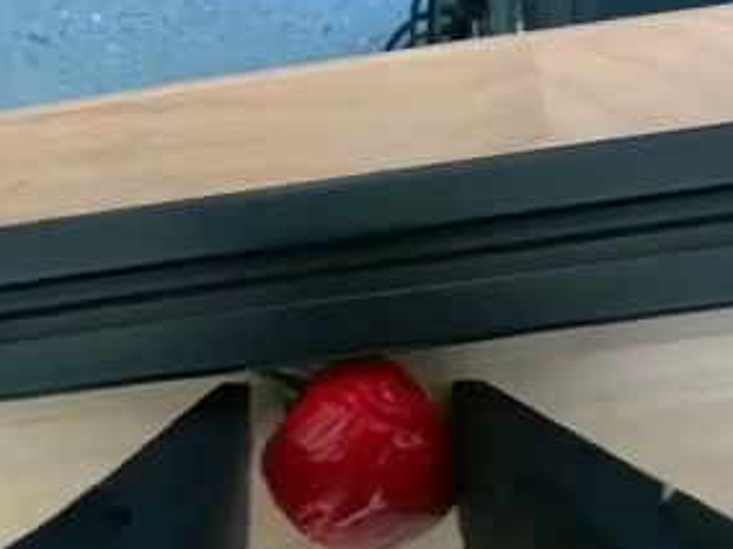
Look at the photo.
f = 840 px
- Which way, right or left in the camera view, would the red berry at column 360, row 452 need to slide to close the horizontal gap with the black rail at column 194, row 266?
- left
- Someone told to hand over the left one of the red berry at column 360, row 452 and the black rail at column 194, row 266, as seen in this photo, gives the red berry at column 360, row 452. Was that wrong?
- yes
- If the photo is rotated 90 degrees clockwise, which ends up farther right: the black rail at column 194, row 266 or the red berry at column 360, row 452?
- the black rail
